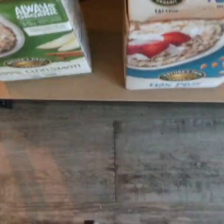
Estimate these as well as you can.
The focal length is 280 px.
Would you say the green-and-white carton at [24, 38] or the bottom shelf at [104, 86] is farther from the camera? Comparing how far the green-and-white carton at [24, 38] and the bottom shelf at [104, 86] are from the camera, the farther is the bottom shelf.
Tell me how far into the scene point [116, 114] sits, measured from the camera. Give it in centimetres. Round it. Looking through the camera, point [116, 114] is about 47 cm away.
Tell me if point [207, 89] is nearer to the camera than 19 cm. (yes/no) no
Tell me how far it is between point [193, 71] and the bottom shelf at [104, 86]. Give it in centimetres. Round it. The 3D distance between point [193, 71] and the bottom shelf at [104, 86] comes to 14 cm.
